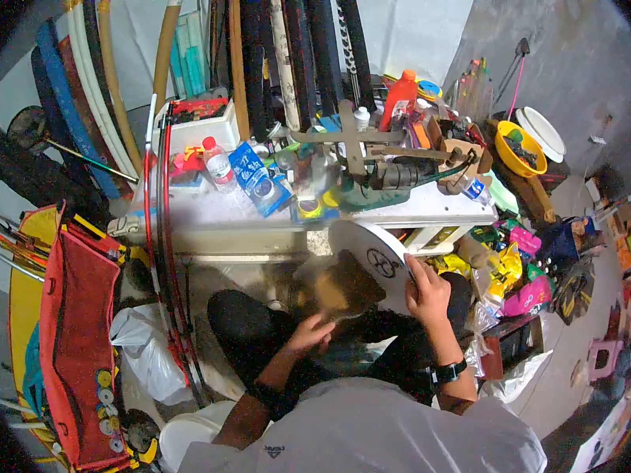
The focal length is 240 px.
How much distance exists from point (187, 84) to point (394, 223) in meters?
0.969

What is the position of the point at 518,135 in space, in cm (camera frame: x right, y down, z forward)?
(93.3, -46.4, 74.3)

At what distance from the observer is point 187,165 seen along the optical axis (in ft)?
2.207

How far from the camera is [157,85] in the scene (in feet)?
2.222

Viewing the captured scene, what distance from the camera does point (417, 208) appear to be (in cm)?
67.1

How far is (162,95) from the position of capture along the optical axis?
707 mm

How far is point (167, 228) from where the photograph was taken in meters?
0.629

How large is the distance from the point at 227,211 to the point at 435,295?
0.578 metres

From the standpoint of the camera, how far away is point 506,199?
739 millimetres

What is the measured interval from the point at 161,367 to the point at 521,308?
154.1 centimetres

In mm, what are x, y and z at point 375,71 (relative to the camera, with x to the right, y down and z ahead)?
(255, -709, 837)

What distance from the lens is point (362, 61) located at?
636 mm

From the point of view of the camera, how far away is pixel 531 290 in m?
0.799

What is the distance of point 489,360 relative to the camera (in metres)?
0.720

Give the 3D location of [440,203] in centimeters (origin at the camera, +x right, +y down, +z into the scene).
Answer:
(39.0, -10.3, 67.7)

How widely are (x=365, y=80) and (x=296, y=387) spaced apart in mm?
891
